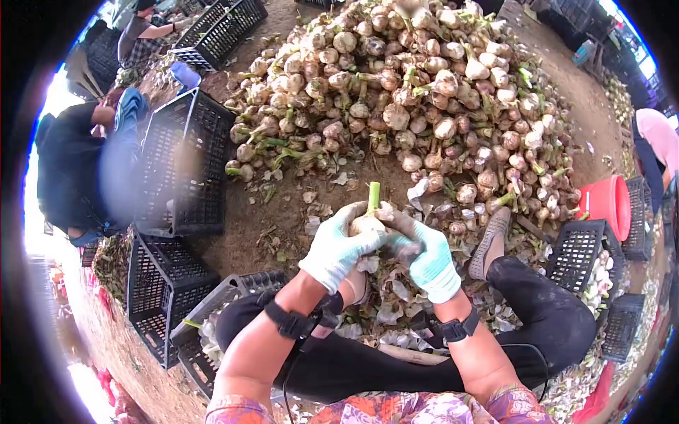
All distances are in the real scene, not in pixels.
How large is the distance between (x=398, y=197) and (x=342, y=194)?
155 millimetres

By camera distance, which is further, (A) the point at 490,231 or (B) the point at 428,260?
(A) the point at 490,231

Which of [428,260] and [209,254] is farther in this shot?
[209,254]

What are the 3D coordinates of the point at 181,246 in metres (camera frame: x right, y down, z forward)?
(-0.658, 0.103, 0.604)

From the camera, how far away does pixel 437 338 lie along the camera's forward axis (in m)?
0.280

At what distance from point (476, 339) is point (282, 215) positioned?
0.567 m

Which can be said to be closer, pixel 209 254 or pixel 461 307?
pixel 461 307

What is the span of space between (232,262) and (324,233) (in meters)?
0.532

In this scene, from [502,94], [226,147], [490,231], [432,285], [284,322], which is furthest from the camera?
[226,147]

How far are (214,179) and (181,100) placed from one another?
0.310 m

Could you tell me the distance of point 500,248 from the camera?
0.504 metres

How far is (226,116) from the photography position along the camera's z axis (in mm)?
581

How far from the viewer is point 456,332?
24.3 centimetres

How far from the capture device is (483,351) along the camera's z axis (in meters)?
0.219

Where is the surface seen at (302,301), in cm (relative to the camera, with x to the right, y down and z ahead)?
(-6.6, 9.7, 23.6)

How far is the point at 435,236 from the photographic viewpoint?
0.262m

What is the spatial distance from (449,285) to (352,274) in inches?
11.70

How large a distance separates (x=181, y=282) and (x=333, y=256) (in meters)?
0.523

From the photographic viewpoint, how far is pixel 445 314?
0.845ft

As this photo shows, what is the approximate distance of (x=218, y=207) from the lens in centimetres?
60.2

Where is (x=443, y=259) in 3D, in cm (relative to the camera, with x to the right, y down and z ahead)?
(10.5, 5.1, 25.4)

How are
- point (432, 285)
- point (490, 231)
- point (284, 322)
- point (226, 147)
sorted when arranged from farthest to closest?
1. point (226, 147)
2. point (490, 231)
3. point (432, 285)
4. point (284, 322)

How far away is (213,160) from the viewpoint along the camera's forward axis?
0.563 metres
